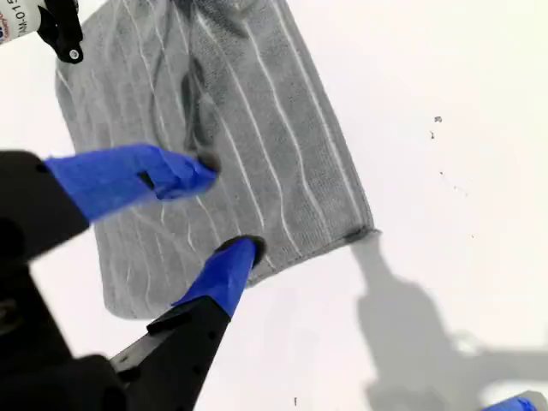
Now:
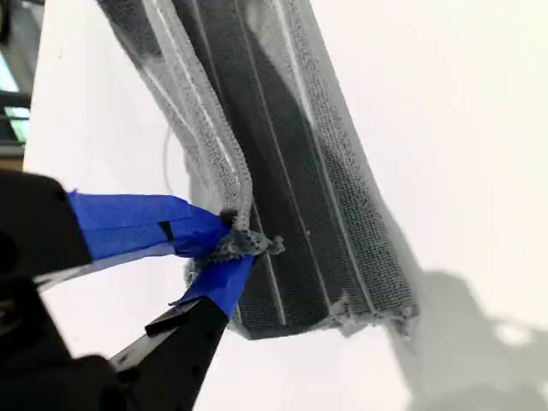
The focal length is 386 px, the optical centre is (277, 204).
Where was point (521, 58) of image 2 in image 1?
[333, 87]
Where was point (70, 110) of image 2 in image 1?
[24, 69]
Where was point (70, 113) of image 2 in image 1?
[23, 71]
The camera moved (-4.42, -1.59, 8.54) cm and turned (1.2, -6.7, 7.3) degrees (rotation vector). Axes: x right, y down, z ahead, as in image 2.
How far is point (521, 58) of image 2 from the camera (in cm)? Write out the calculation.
In image 1: (333, 87)
Lens distortion: small
With the camera's turn undone = (333, 87) rotated by (-1.2, 6.7, -7.3) degrees = (364, 84)
Parallax in x = 364 − 521 = -157 px
Pixels from centre = 364 − 277 = 87 px
Depth = (focal length × move right − pixels from centre × move ahead) / parallax = (386 × (-4.42) − 87 × 8.54) / (-157) = (-1706.12 − 742.98) / (-157) = -2449.1 / (-157) = 15.6 cm
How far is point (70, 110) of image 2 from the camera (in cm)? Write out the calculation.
In image 1: (24, 69)
Lens distortion: small
With the camera's turn undone = (24, 69) rotated by (-1.2, 6.7, -7.3) degrees = (72, 115)
Parallax in y = 115 − 110 = 5 px, too small to triangulate
Estimated depth ≈ 48.0 cm
